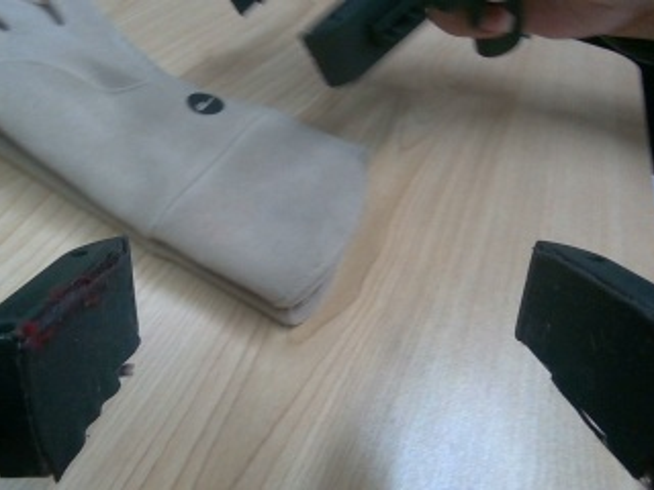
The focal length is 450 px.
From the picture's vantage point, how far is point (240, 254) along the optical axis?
0.152 metres

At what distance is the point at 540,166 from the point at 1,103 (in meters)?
0.256

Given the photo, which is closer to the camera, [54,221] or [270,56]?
[54,221]

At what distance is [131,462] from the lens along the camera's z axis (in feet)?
0.372

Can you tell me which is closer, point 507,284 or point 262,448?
point 262,448

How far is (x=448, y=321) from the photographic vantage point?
0.543 feet

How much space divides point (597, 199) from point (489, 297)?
0.103 meters

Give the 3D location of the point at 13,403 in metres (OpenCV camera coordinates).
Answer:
(-0.044, 0.022, 0.057)

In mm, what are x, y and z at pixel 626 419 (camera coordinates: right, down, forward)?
(47, 28, 75)

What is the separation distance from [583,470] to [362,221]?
0.112 m

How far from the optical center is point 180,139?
17.2 centimetres

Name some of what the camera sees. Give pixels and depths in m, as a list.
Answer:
- cuff [283, 217]: 0.164 m

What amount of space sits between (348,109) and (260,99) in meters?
0.049

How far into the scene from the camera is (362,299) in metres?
0.165

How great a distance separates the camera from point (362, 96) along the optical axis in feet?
0.858

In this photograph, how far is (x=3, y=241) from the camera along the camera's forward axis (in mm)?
149

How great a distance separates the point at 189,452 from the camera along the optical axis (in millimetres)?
118

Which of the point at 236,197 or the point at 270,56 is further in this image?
the point at 270,56
